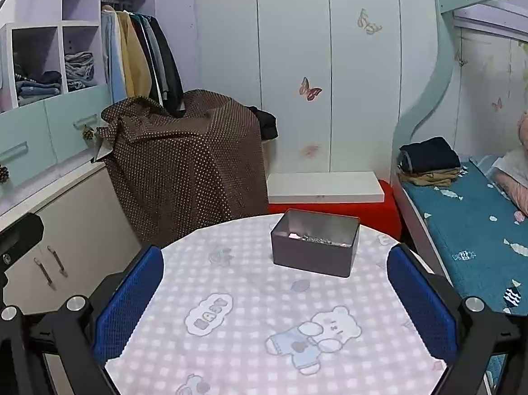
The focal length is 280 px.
The straight-line distance between the round table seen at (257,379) and the gray metal box seen at (314,243) is 23 cm.
The gray metal box is at a depth of 44 cm.
The physical width of the gray metal box comes out to 14 cm.
